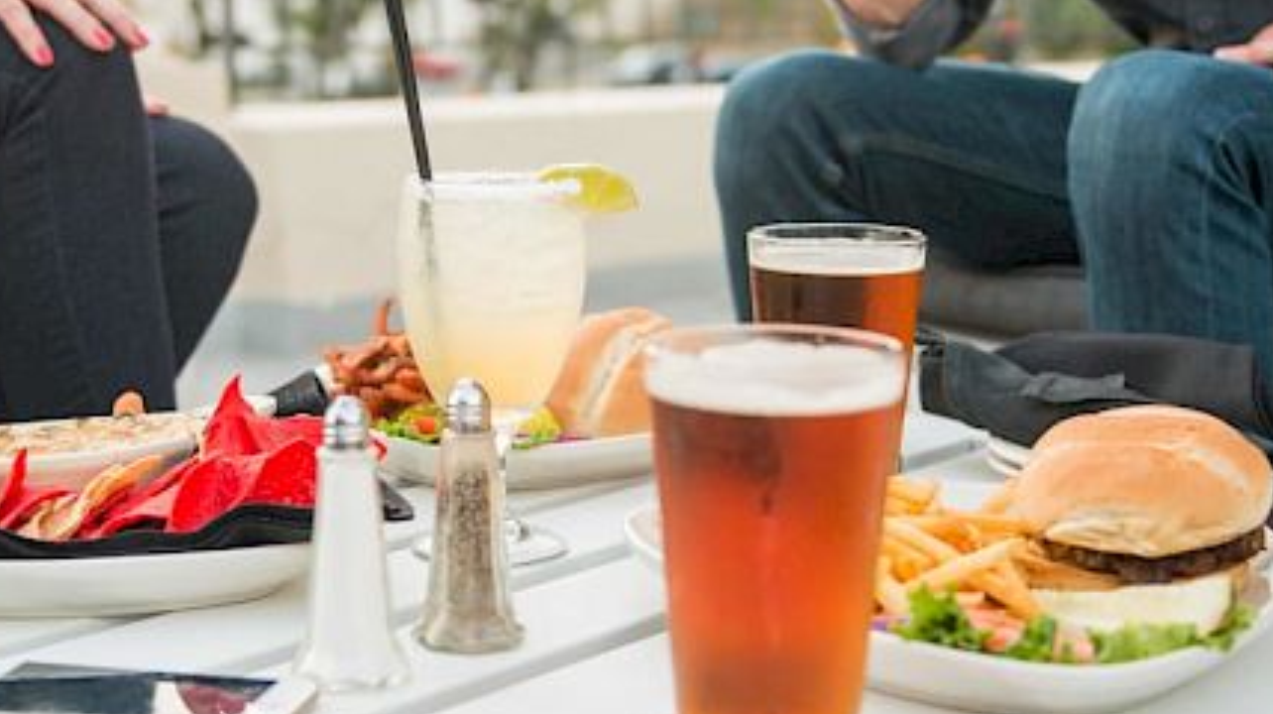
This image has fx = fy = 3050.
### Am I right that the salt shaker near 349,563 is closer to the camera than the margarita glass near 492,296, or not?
yes

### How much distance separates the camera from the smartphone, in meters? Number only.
1.016

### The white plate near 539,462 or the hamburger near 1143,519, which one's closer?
hamburger

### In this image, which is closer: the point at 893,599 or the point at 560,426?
point at 893,599

